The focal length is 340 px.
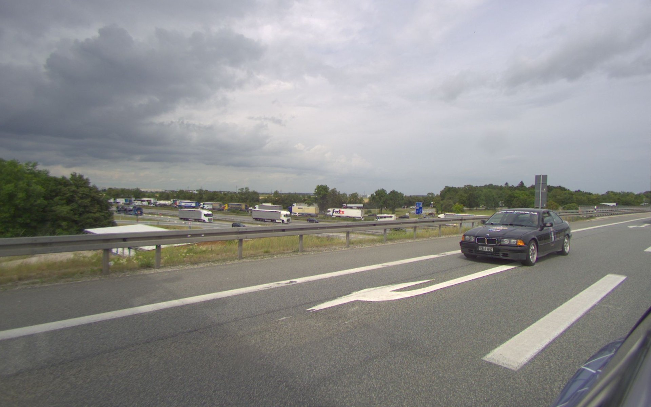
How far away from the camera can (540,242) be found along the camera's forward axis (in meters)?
8.29

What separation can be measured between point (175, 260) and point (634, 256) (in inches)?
488

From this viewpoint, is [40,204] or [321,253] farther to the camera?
[40,204]

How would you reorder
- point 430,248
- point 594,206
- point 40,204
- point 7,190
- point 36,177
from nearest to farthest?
1. point 430,248
2. point 594,206
3. point 7,190
4. point 40,204
5. point 36,177

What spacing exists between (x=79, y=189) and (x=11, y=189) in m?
13.7

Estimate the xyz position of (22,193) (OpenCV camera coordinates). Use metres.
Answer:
(-55.99, -1.08, 63.22)

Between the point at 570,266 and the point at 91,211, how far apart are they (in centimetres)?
9164

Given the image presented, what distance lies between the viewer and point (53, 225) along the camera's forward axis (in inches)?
2772

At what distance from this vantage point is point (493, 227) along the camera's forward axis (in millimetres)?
8668

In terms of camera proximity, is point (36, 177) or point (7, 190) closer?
point (7, 190)

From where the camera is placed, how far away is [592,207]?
127ft

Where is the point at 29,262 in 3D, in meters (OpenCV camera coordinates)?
(-7.55, 1.56, 8.72)

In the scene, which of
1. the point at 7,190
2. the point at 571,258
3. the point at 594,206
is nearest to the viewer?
the point at 571,258

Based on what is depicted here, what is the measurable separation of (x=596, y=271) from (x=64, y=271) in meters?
11.4

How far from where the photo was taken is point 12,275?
715 centimetres

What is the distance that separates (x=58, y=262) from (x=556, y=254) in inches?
535

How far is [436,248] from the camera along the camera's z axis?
1047cm

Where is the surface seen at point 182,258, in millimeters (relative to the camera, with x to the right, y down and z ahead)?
(-3647, 1489, 8885)

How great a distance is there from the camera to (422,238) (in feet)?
45.2

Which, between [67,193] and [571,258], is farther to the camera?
[67,193]

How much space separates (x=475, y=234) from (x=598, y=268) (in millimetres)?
2593

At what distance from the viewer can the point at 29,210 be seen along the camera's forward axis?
68089 mm

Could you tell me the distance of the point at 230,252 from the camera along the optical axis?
1050cm
